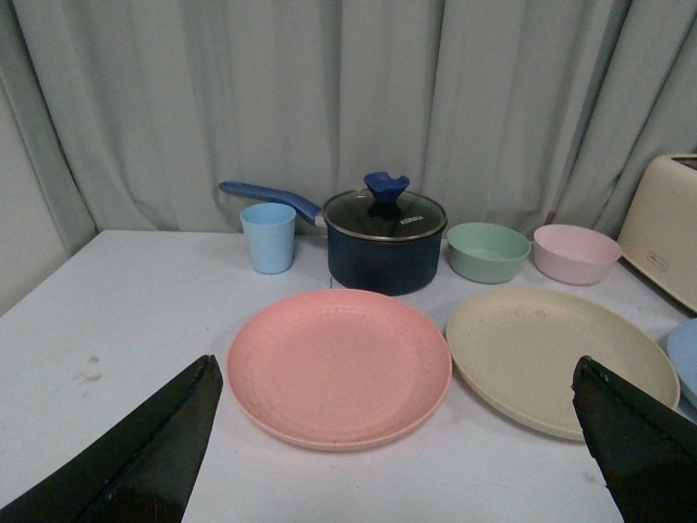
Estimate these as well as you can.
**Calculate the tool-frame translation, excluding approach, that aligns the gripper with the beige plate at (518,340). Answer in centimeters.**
Right 18.9 centimeters, then down 25.4 centimeters

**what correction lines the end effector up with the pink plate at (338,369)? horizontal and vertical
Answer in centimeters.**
Left 1.9 centimeters, then down 25.7 centimeters

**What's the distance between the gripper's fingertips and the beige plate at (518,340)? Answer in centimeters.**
44.7 centimeters

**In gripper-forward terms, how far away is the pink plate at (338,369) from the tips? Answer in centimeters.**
27.0 centimeters

